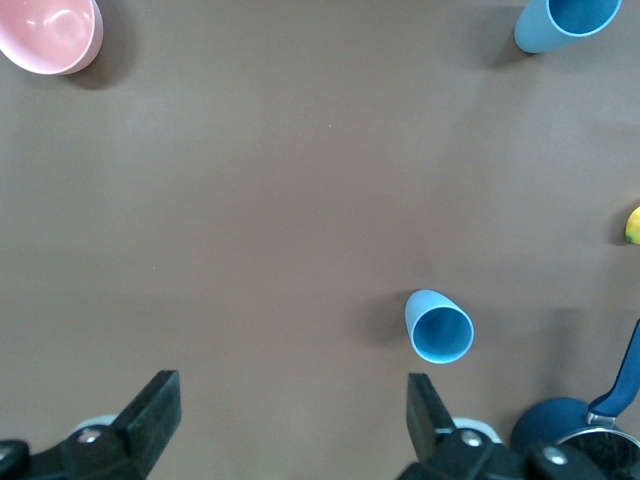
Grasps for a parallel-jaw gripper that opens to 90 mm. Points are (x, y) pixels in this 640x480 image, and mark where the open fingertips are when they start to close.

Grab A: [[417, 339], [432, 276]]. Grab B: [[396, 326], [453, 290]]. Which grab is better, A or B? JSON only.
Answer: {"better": "B", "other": "finger_hits_object"}

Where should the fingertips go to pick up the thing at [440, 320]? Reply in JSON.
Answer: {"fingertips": [[407, 344], [467, 309]]}

